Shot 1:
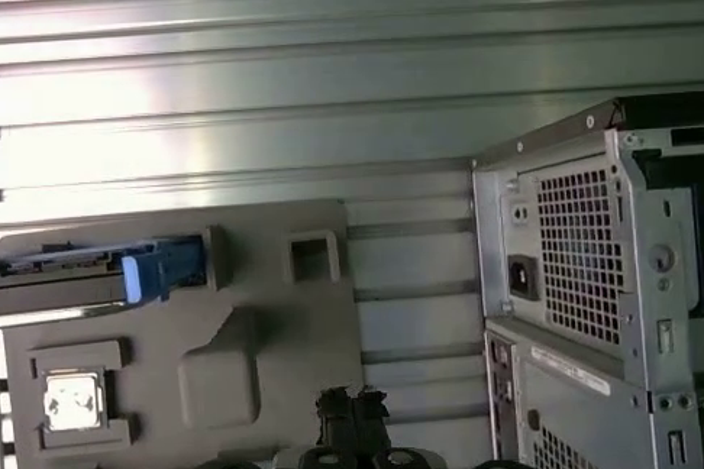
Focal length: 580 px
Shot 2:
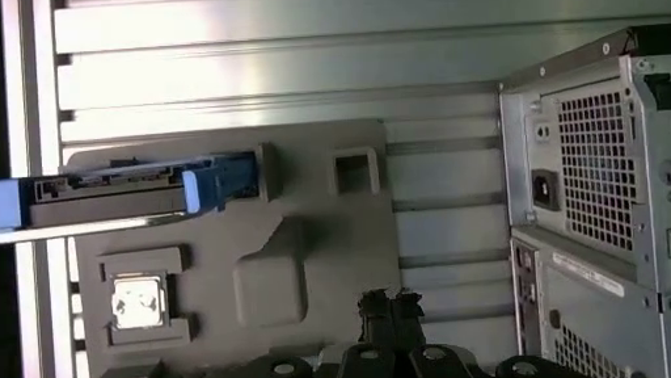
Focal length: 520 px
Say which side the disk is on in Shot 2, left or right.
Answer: left
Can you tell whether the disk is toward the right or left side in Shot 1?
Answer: left
